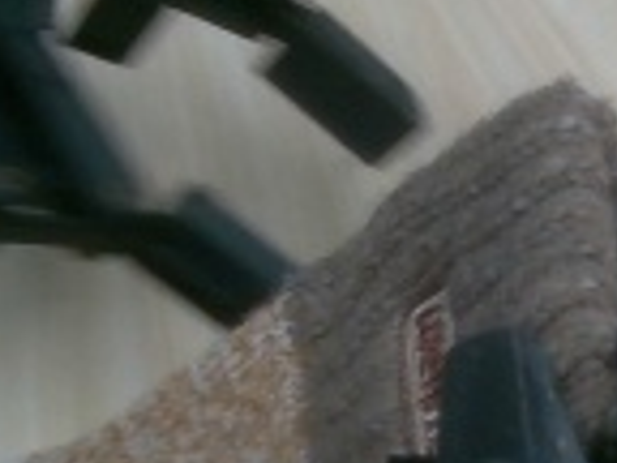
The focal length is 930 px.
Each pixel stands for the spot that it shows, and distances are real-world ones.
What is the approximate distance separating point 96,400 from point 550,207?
0.538ft

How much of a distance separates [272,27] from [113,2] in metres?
0.038

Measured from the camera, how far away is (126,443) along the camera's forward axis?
22.1cm

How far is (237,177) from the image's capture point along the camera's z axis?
0.985 ft

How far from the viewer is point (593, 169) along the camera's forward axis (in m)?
0.129

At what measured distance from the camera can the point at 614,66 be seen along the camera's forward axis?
0.306m

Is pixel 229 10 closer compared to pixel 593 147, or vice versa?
pixel 593 147

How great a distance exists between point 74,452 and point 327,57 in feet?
0.372

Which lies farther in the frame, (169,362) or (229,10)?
(169,362)

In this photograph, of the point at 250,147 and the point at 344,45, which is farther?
the point at 250,147

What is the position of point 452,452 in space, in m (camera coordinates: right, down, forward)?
(0.012, 0.019, 0.079)

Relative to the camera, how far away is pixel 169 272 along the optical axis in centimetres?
19.7

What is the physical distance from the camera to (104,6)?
0.798 ft

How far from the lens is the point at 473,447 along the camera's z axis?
0.079 meters

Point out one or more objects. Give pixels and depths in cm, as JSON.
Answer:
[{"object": "ribbed fabric", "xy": [550, 237], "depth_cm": 12.3}]

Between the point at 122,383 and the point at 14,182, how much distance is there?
96 millimetres

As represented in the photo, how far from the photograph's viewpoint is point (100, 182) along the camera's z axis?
180mm

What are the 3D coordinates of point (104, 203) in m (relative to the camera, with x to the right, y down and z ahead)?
(-0.036, -0.004, 0.180)
